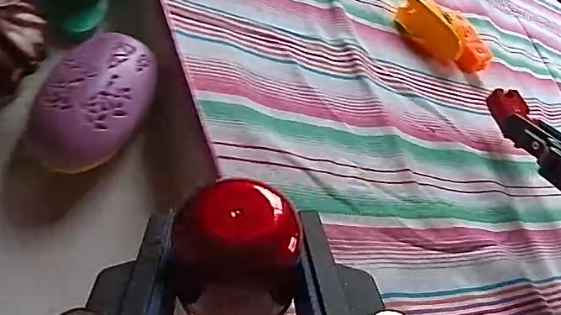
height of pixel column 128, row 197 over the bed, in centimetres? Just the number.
0.0
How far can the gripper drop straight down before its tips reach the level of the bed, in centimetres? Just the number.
7.4
